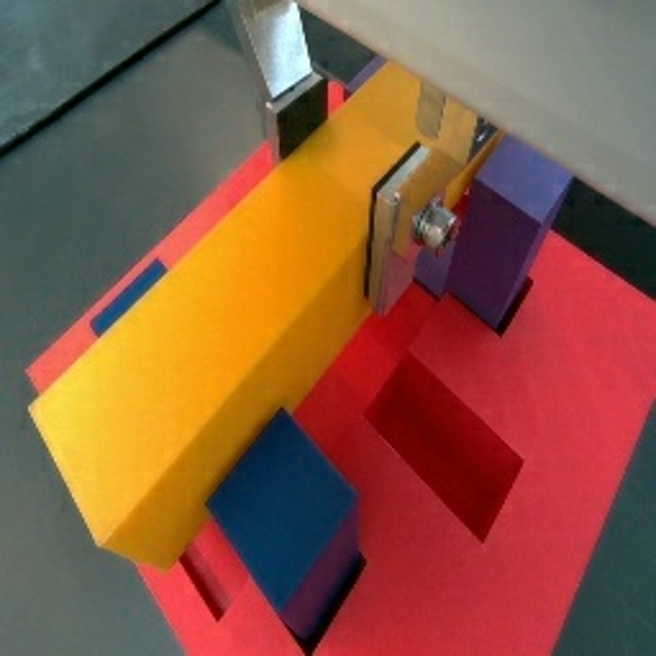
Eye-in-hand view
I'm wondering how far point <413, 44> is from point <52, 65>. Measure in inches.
16 in
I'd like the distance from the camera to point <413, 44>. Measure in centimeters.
6 cm
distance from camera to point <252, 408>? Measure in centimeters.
11 cm
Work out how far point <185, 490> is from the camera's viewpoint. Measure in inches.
4 in
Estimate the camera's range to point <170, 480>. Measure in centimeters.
9 cm
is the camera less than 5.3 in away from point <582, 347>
no
